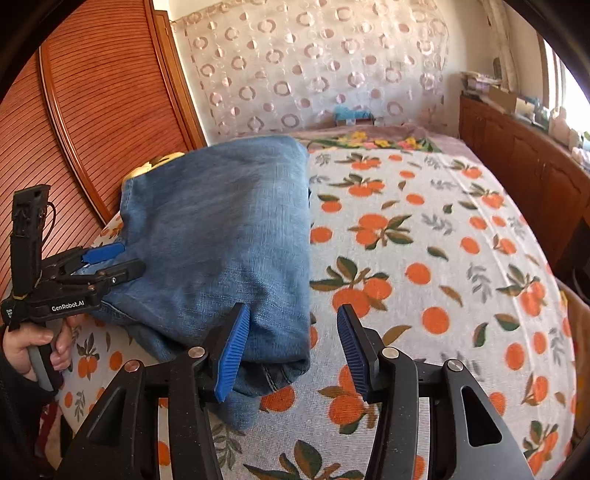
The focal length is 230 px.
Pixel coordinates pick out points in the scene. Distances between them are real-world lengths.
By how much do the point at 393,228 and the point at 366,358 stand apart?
0.14 metres

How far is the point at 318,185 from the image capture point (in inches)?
10.02

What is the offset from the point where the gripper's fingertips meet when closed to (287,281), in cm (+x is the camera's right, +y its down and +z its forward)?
(-0.5, -1.9, 0.1)

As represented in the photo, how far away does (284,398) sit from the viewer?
111mm

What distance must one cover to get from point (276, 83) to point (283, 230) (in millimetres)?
1917

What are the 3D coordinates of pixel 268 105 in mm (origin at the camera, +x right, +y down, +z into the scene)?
(-218, -1226, 1663)

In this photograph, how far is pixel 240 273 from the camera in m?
0.13

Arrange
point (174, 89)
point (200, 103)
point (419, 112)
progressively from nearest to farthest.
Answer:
point (174, 89)
point (419, 112)
point (200, 103)

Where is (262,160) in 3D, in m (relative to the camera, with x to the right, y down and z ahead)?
(-0.030, -0.085, 0.205)

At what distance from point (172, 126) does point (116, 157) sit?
1.322ft

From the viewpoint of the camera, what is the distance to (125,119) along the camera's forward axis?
2.106 feet

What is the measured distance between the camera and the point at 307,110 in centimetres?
165.9

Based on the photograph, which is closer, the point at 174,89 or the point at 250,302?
the point at 250,302

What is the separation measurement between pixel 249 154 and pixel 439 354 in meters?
0.23

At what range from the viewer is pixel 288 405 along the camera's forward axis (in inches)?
4.25

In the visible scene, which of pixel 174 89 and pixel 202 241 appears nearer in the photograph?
pixel 202 241

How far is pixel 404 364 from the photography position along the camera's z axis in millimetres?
66

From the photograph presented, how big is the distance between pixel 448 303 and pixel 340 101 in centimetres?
191.3

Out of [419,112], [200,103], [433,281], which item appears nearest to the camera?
[433,281]

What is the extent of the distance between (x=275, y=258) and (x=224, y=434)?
115 millimetres

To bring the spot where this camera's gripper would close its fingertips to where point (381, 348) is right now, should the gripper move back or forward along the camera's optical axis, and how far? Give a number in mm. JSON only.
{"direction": "back", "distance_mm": 51}

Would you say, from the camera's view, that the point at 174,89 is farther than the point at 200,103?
No

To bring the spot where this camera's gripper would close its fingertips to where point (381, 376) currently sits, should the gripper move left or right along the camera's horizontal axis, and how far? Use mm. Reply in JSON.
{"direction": "right", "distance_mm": 30}

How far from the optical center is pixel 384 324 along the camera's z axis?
0.13 metres

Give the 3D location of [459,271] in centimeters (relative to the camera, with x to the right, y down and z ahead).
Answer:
(12.9, 1.7, 14.3)

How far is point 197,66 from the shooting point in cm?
138.5

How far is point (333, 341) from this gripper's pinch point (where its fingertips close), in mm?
31
